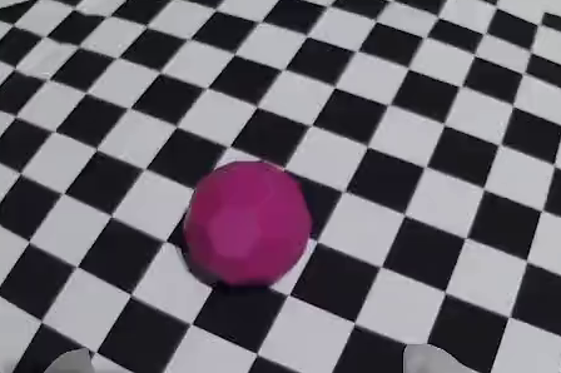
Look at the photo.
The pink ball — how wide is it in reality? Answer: About 3.3cm.
